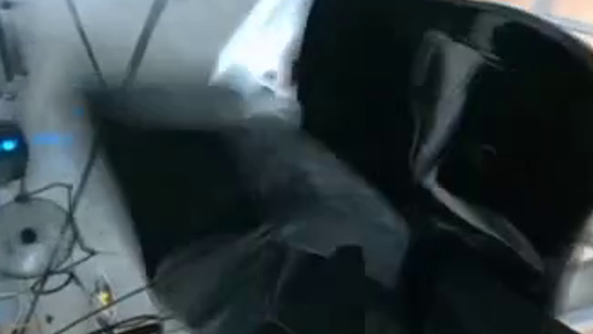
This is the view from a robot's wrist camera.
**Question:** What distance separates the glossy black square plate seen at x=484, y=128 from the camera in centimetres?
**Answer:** 10.2 cm.

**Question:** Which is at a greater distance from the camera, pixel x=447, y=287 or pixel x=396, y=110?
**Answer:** Pixel x=396, y=110.

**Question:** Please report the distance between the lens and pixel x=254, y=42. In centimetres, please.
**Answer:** 22.7 cm.

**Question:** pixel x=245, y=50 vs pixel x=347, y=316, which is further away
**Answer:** Pixel x=245, y=50.

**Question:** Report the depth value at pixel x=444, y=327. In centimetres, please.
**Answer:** 8.8 cm.

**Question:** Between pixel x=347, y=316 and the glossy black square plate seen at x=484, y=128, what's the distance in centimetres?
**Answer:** 4.5 cm.

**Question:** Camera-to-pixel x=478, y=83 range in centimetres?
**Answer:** 10.2 cm.

